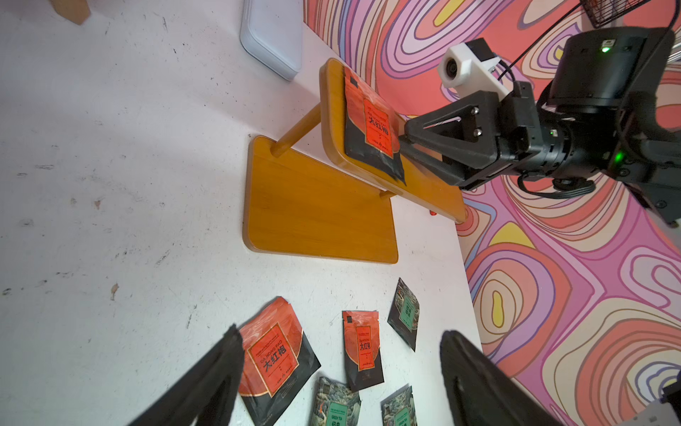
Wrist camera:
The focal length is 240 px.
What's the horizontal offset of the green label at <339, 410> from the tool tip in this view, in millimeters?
left 3 millimetres
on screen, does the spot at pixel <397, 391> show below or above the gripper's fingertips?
below
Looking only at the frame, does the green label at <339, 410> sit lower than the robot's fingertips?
yes
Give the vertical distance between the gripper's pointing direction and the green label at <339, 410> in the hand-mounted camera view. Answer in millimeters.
down 228 millimetres
